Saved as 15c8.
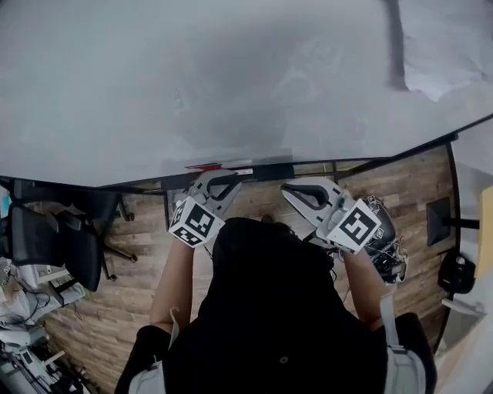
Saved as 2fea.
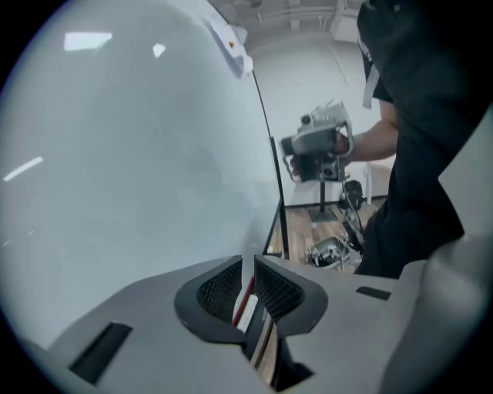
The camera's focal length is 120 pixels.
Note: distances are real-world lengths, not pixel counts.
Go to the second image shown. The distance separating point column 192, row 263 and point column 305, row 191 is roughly 1947 mm.
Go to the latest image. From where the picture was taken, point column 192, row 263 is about 107 mm away.
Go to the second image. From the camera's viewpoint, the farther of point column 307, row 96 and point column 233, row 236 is point column 307, row 96.
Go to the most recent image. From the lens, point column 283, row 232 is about 722 mm away.
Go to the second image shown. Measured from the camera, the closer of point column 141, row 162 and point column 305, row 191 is point column 141, row 162.
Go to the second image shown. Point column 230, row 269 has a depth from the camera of 86 mm.
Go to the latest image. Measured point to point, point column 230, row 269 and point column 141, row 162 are 110 mm apart.
